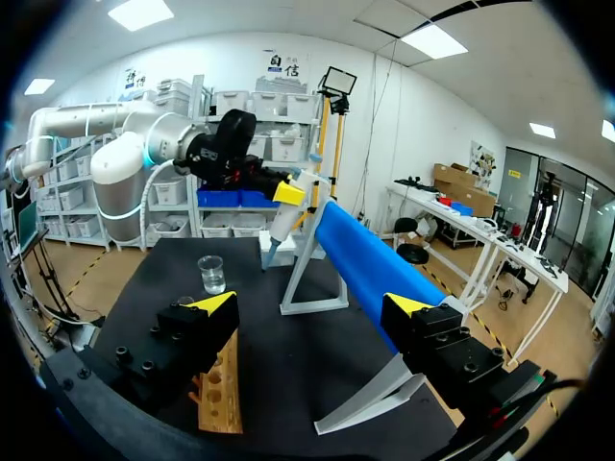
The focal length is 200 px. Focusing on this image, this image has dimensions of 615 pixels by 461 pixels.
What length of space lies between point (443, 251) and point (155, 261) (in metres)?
3.156

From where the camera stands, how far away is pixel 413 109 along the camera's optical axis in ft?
7.810

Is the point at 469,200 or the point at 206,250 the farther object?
the point at 469,200

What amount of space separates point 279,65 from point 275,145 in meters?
1.173

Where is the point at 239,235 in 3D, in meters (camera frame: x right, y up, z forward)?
(-0.704, -0.116, 1.904)

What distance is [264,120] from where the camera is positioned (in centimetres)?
157.3

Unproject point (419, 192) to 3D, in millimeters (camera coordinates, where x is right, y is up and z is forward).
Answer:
(1170, 340, 1965)

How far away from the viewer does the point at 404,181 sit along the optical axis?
220.6 centimetres

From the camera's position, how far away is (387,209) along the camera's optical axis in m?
2.642

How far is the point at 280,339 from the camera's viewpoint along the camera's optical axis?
36.3 centimetres

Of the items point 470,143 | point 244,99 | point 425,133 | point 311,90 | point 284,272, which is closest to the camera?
point 284,272

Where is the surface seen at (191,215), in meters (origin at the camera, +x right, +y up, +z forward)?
(-1.168, 0.081, 1.733)

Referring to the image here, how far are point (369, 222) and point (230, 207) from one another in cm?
193.3

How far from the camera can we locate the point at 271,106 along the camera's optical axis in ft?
5.165

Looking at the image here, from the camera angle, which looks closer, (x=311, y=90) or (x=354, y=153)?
(x=311, y=90)

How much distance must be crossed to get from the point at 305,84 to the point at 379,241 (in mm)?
2409

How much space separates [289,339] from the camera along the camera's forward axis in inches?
14.36

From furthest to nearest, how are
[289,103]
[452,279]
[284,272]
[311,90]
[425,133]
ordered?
1. [425,133]
2. [311,90]
3. [452,279]
4. [289,103]
5. [284,272]

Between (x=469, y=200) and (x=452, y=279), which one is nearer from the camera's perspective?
(x=452, y=279)

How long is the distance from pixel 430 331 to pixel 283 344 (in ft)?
1.205

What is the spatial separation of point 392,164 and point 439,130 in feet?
3.938

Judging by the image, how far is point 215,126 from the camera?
72.95 inches

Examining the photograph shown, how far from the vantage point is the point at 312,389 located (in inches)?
10.26
